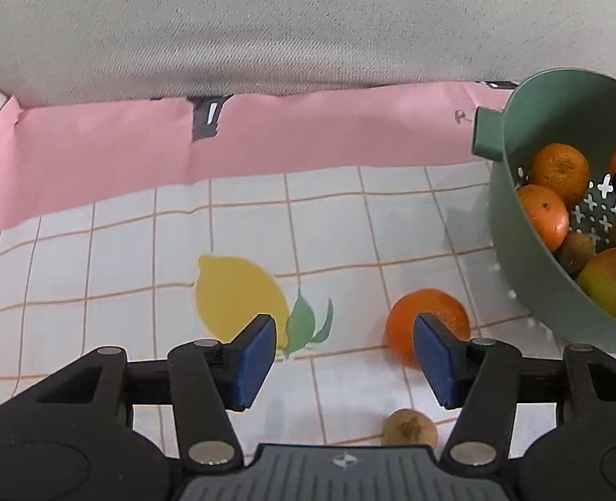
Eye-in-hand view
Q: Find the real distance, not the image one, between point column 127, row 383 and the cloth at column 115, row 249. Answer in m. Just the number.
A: 0.196
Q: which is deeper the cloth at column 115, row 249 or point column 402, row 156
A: point column 402, row 156
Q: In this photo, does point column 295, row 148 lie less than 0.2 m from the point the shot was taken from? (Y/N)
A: N
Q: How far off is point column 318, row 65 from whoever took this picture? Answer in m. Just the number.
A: 0.356
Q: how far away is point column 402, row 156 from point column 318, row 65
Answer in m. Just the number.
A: 0.119
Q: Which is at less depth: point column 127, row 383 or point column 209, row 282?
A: point column 127, row 383
